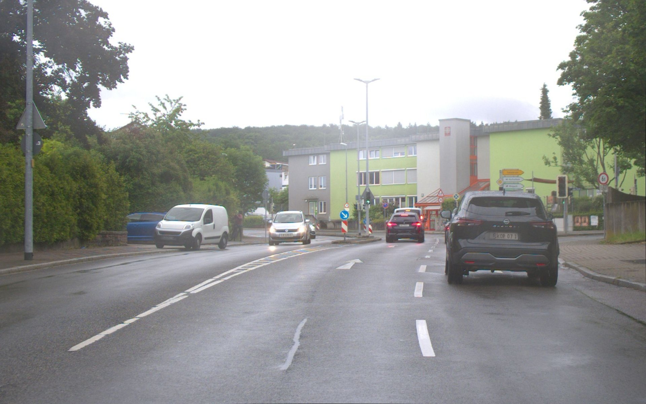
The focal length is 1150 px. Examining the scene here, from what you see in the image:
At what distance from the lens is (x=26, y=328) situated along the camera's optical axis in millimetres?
12942

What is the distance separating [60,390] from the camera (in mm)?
8696

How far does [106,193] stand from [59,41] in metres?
7.11

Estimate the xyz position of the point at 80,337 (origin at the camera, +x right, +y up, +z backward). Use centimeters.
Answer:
(-246, -142, -1180)

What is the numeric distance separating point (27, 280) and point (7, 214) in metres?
9.50

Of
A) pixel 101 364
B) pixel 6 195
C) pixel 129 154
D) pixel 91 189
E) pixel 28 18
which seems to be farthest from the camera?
pixel 129 154

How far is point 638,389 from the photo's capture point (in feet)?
29.2

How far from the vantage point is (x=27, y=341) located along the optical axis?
465 inches

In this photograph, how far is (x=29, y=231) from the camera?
3221 centimetres

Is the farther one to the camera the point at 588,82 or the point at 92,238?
the point at 588,82

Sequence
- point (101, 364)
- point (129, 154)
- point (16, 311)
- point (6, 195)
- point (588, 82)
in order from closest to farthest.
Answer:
point (101, 364)
point (16, 311)
point (6, 195)
point (588, 82)
point (129, 154)

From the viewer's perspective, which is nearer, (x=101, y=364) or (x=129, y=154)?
(x=101, y=364)

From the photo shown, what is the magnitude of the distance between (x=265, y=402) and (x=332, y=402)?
48cm

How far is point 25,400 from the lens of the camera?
8.30m

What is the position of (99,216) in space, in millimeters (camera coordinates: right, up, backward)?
(-7418, -621, -38677)

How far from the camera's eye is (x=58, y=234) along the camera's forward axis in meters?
34.8

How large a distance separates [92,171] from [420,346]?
29581mm

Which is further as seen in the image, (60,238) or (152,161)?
(152,161)

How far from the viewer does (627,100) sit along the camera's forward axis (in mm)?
46080

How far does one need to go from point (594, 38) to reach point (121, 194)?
2399 centimetres

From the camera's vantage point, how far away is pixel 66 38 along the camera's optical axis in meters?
33.6

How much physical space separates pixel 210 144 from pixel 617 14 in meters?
33.3

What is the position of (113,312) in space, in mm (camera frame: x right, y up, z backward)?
(-2588, -1424, -14403)
